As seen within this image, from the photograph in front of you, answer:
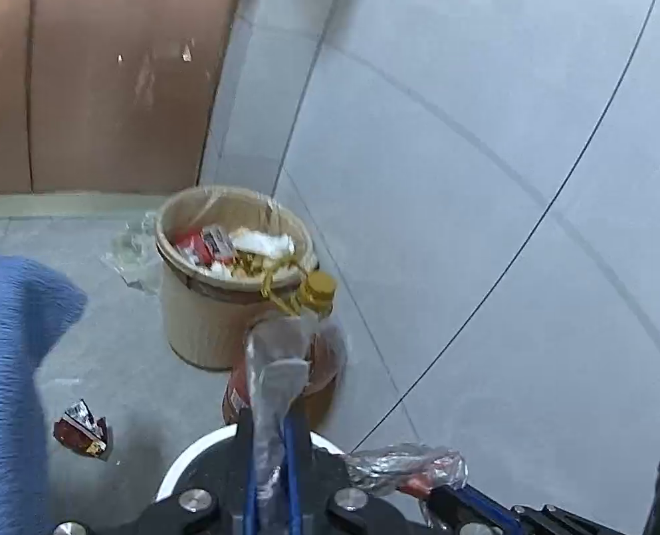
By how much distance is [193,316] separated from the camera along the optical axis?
25.66 inches

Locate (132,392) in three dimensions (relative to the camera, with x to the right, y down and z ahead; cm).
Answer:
(-36.2, 22.8, 66.3)

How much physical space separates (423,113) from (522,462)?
1.312 feet

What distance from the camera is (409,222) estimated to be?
0.498 meters

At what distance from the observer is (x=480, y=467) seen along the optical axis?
36.2 centimetres

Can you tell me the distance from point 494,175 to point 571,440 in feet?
0.833

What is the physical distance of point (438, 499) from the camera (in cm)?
18.6

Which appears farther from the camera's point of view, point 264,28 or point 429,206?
point 264,28

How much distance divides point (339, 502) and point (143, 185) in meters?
1.060

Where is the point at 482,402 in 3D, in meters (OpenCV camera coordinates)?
(0.158, 0.130, 0.375)

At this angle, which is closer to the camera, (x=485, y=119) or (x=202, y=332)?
(x=485, y=119)

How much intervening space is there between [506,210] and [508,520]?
278mm

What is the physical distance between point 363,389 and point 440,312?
195 mm

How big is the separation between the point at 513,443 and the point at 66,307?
0.434 meters

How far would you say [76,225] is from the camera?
3.070 ft

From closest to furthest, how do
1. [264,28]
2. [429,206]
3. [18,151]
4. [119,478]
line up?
[429,206] → [119,478] → [264,28] → [18,151]

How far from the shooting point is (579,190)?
0.292 m

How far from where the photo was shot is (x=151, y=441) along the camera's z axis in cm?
60.6

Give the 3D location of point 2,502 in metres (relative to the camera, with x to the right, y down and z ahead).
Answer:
(-0.168, 0.120, 0.134)

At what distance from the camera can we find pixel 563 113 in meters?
0.300

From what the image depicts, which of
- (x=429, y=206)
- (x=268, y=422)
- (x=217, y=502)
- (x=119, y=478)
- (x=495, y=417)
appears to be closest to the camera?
(x=217, y=502)

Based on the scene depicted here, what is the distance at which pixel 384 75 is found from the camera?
544mm

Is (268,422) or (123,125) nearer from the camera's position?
(268,422)
